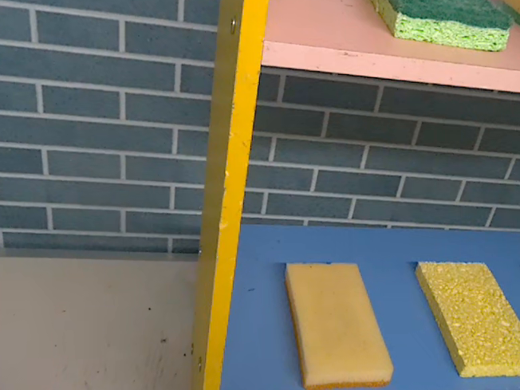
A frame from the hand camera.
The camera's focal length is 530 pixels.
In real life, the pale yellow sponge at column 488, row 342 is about 11.2 centimetres long.
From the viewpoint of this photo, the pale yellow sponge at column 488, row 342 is 47.4 centimetres away.
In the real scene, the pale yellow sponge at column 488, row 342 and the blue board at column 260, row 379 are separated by 20.3 centimetres, point to point.
